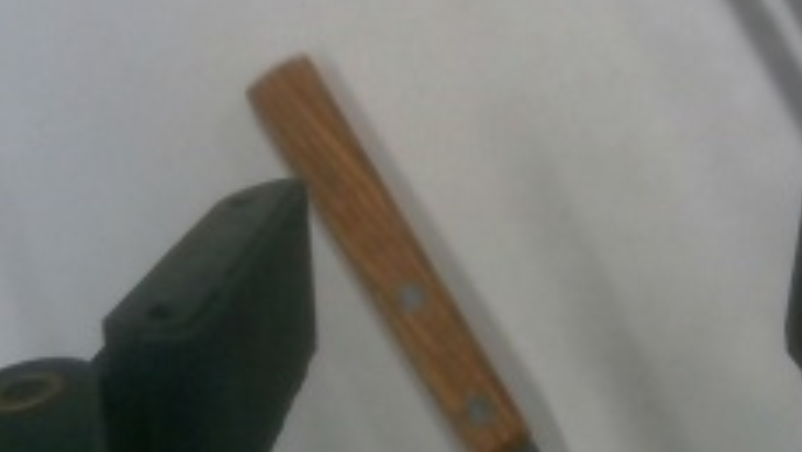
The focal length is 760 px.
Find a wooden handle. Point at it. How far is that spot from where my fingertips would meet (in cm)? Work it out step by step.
Where the fingertips would meet: pixel (542, 219), depth ~ 11.2 cm
Wooden handle: pixel (295, 103), depth ~ 17.0 cm
Forward = object depth - fingertip depth = 17.0 - 11.2 = 5.8 cm
Right of the fingertips ~ -5.0 cm
Down from the fingertips ~ -2.3 cm
Total distance = sqrt(forward**2 + right**2 + down**2) = sqrt(5.8**2 + (-5.0)**2 + (-2.3)**2) = 8.0 cm
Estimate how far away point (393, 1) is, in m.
0.184
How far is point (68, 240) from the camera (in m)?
0.178
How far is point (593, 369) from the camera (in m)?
0.168
